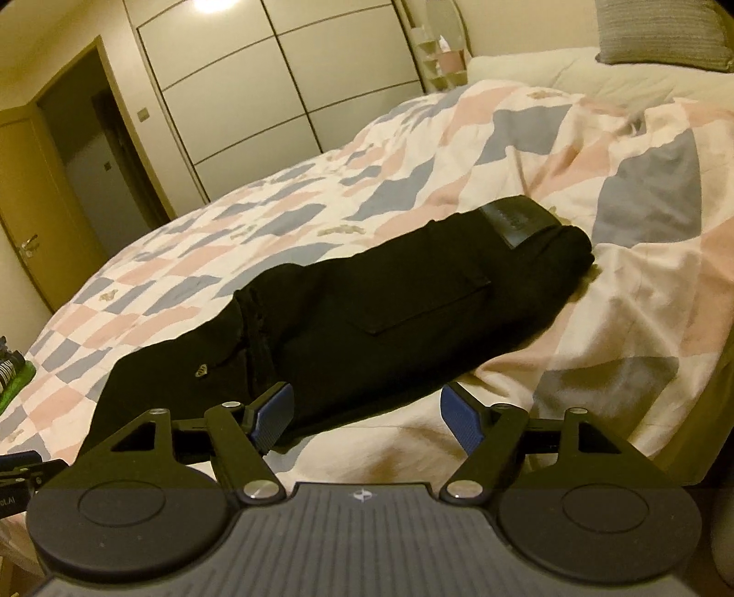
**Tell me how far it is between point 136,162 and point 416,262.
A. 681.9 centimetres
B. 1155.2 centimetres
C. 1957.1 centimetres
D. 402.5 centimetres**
D

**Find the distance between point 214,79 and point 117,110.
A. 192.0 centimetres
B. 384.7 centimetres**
A

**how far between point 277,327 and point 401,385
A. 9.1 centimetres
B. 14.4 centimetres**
B

